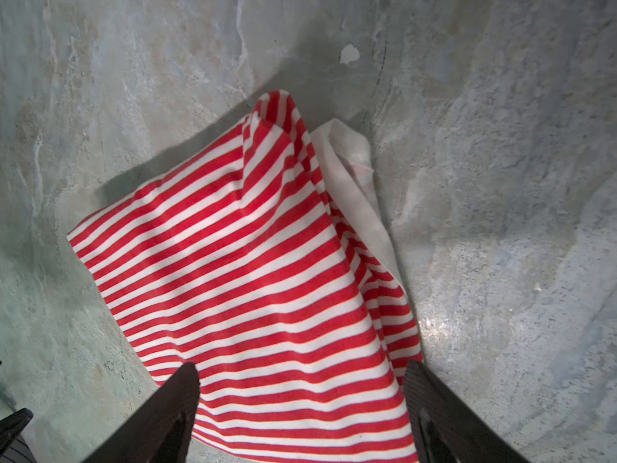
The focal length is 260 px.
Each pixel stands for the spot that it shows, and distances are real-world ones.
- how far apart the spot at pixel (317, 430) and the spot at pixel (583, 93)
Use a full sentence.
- Between the spot at pixel (317, 430) and the spot at pixel (583, 93), the distance is 176 mm.
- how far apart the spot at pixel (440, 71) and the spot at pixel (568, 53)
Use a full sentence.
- Between the spot at pixel (440, 71) and the spot at pixel (568, 53), the distance is 39 mm.
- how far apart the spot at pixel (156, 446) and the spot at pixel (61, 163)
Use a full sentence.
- Between the spot at pixel (156, 446) and the spot at pixel (61, 163), the distance is 245 mm.
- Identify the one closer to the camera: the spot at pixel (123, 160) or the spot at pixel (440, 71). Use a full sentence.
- Looking at the spot at pixel (123, 160) and the spot at pixel (440, 71), what sits nearer the lens is the spot at pixel (440, 71).
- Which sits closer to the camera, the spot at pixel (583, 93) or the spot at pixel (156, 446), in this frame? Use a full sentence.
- For the spot at pixel (583, 93) versus the spot at pixel (156, 446), closer to the camera is the spot at pixel (156, 446).
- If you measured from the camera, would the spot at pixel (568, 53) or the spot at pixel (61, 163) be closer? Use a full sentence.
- For the spot at pixel (568, 53) versus the spot at pixel (61, 163), closer to the camera is the spot at pixel (568, 53).
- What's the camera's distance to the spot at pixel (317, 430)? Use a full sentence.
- The estimated depth of the spot at pixel (317, 430) from the camera is 140 mm.
